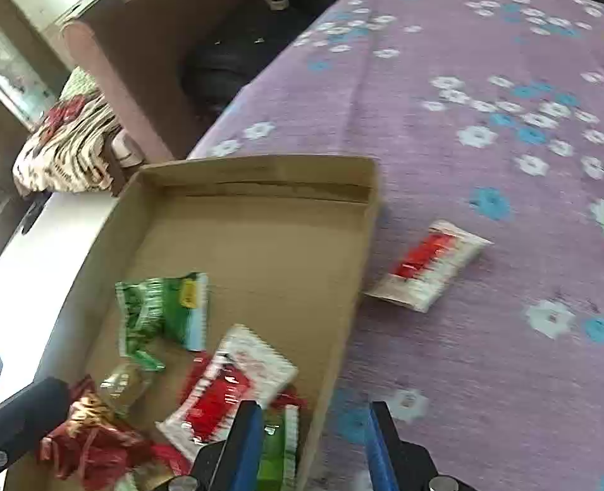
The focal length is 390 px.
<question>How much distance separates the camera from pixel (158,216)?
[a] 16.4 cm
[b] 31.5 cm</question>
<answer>b</answer>
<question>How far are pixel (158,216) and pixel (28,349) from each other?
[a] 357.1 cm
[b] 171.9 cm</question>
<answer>b</answer>
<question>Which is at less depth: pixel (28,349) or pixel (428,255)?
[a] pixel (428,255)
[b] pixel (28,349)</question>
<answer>a</answer>
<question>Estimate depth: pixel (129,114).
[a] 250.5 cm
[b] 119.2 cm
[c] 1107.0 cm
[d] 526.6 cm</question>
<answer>b</answer>
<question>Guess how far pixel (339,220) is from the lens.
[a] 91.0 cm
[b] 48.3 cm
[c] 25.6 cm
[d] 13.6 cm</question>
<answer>c</answer>
